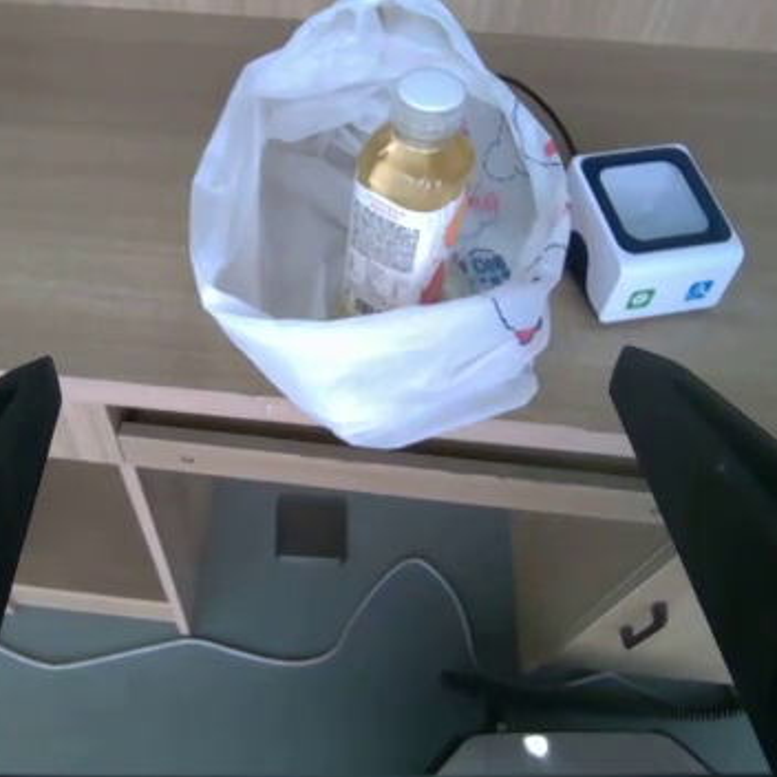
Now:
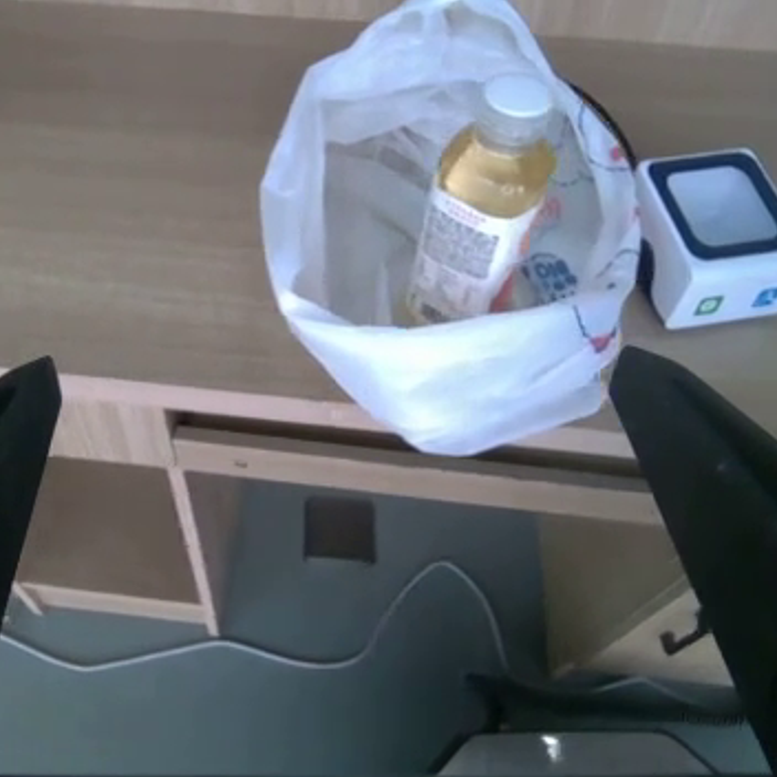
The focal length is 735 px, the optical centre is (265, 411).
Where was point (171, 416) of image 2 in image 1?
[114, 412]
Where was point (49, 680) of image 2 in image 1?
[20, 680]
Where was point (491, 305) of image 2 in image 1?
[421, 299]
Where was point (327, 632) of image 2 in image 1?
[298, 629]
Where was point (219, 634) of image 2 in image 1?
[190, 632]
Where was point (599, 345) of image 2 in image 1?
[524, 338]
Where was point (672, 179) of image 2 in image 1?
[604, 174]
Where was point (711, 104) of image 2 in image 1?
[657, 101]
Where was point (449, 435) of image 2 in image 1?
[377, 429]
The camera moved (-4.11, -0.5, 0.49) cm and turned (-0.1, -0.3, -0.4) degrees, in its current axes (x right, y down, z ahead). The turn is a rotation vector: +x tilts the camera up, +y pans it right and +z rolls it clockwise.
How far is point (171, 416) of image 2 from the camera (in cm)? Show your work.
Match in image 1: (114, 412)
Lens distortion: small
With the camera's turn undone = (114, 412) rotated by (0.1, 0.3, 0.4) degrees = (118, 410)
Parallax in x = 118 - 171 = -53 px
Pixels from centre = 118 - 265 = -147 px
Depth = (focal length × move right - pixels from centre × move ahead) / parallax = (735 × (-4.11) - (-147) × 0.49) / (-53) = (-3020.85 - (-72.03)) / (-53) = -2948.82 / (-53) = 55.6 cm
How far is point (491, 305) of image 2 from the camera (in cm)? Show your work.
Match in image 1: (421, 299)
Lens distortion: small
With the camera's turn undone = (421, 299) rotated by (0.1, 0.3, 0.4) degrees = (426, 299)
Parallax in x = 426 - 491 = -65 px
Pixels from centre = 426 - 265 = 161 px
Depth = (focal length × move right - pixels from centre × move ahead) / parallax = (735 × (-4.11) - 161 × 0.49) / (-65) = (-3020.85 - 78.89) / (-65) = -3099.74 / (-65) = 47.7 cm
